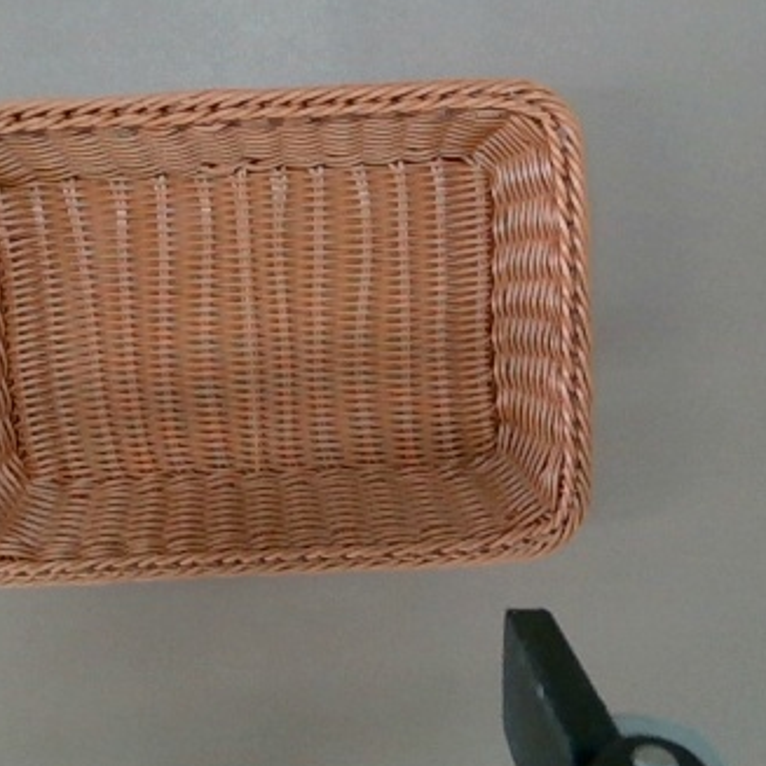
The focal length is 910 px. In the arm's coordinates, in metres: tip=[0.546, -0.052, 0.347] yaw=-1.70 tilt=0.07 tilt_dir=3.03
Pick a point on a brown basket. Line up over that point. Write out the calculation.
Brown basket: pixel (223, 333)
Going straight down, the gripper lands at: (276, 302)
Offset right in the image ~ -0.030 m
Offset up in the image ~ -0.016 m
Image right, in the arm's axes = (cos(yaw), sin(yaw)) = (cos(-1.70), sin(-1.70)) = (-0.129, -0.992)
Image up, in the arm's axes = (-sin(yaw), cos(yaw)) = (0.992, -0.129)
Move = offset right * image right + offset up * image up = -0.030 * (-0.129, -0.992) + (-0.016) * (0.992, -0.129) = (-0.012, 0.032) m
New position = tip + move = (0.546, -0.052) + (-0.012, 0.032) = (0.534, -0.020) m
Length of the move = sqrt((-0.012)**2 + 0.032**2) = 0.034 m
Lined up to begin with (within 0.02 m)? 0.034 >= 0.02, so no
